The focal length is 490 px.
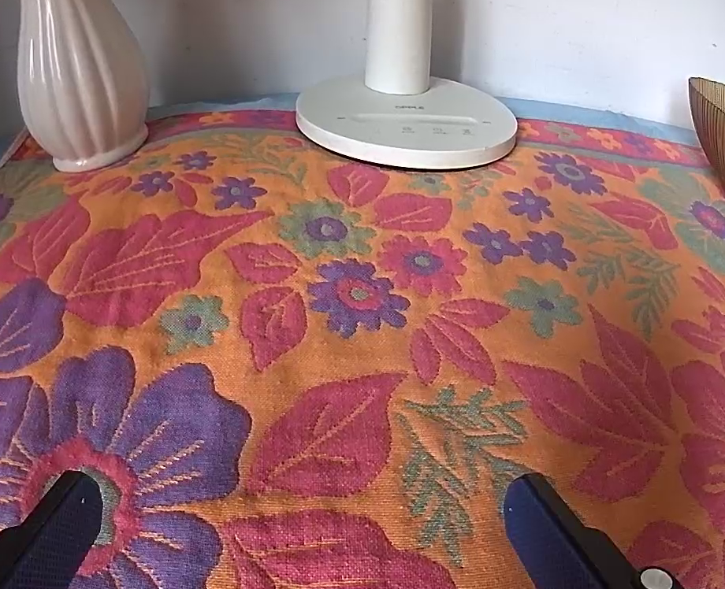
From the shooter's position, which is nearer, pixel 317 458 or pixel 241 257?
pixel 317 458

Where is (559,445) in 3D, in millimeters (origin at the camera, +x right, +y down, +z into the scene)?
(68, 49, 148)

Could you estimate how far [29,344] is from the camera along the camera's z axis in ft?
0.530

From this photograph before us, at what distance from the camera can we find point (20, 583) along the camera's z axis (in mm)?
55

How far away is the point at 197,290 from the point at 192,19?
0.995 ft

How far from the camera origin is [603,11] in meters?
0.382

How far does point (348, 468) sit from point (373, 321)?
6.4 cm

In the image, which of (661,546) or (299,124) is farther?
(299,124)

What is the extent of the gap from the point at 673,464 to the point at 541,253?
0.119 meters

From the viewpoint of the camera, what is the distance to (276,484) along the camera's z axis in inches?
5.23

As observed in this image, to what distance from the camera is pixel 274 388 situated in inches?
6.26

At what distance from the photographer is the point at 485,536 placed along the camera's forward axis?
0.406 ft

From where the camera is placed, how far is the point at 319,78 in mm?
413

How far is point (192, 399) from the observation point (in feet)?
0.502

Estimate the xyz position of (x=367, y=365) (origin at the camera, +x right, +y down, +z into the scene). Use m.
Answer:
(0.002, 0.025, 0.169)

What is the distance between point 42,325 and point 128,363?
50 millimetres

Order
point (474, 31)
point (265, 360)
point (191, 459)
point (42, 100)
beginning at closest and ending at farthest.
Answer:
1. point (191, 459)
2. point (265, 360)
3. point (42, 100)
4. point (474, 31)
